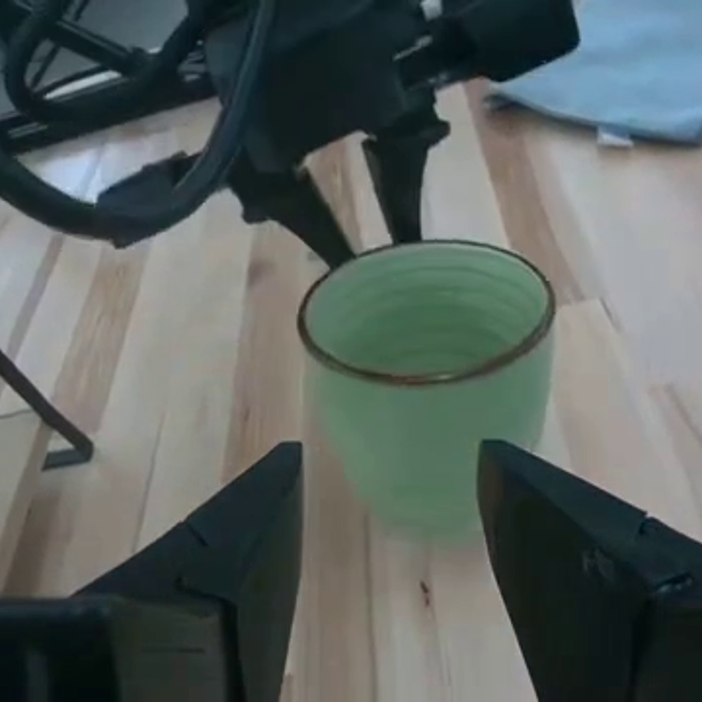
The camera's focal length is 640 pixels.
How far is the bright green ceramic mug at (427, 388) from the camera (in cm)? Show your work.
Real size ≈ 12.0 cm
Edges: (427, 242), (427, 535)
Size in the image = 535 − 242 = 293 px
Depth = focal length × real size / size in the image = 640 × 12.0 / 293 = 26.2 cm
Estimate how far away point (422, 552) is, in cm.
28.3
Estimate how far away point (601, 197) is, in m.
0.39
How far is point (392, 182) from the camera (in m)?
0.25
